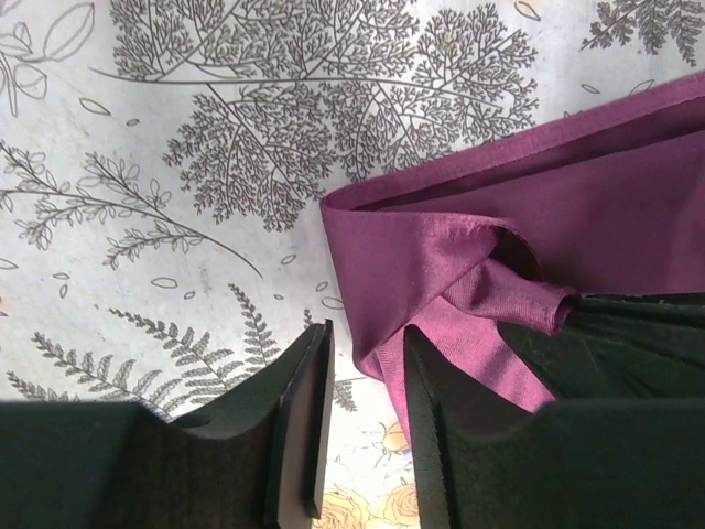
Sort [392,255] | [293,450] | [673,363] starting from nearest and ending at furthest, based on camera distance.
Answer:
[293,450] < [673,363] < [392,255]

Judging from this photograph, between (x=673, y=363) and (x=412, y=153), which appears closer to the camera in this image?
(x=673, y=363)

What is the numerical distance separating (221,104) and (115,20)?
3.6cm

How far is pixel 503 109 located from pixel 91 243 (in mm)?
144

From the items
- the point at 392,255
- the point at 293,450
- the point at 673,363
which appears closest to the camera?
the point at 293,450

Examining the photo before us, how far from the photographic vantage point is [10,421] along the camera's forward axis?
35mm

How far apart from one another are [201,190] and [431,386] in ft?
0.341

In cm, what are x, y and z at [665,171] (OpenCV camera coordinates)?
(11.1, -3.3, 16.2)

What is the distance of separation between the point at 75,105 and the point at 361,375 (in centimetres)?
13.3

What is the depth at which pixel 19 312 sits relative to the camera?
167 mm

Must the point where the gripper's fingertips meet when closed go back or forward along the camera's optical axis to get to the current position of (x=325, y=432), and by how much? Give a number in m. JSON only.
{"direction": "back", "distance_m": 0.026}

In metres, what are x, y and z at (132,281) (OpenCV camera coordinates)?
(-0.076, 0.006, 0.166)

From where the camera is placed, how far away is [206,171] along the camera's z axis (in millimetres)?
155

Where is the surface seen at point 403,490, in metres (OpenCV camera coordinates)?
(0.023, 0.101, 0.208)

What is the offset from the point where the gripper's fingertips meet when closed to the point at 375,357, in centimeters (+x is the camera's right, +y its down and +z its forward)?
(0.5, 1.5, 3.1)

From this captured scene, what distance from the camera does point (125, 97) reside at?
0.478ft

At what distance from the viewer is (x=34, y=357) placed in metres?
0.173

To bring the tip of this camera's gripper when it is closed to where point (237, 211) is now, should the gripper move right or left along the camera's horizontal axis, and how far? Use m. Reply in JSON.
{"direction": "left", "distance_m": 0.042}

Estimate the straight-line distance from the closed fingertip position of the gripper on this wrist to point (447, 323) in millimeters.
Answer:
39

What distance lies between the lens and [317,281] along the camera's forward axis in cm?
17.1

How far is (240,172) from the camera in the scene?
6.13 inches

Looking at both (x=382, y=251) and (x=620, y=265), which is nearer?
(x=382, y=251)

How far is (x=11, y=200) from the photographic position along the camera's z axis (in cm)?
15.4

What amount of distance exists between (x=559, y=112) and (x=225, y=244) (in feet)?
0.396

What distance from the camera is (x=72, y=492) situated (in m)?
0.031

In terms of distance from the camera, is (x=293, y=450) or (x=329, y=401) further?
(x=329, y=401)

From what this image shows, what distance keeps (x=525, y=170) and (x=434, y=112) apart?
0.038 meters
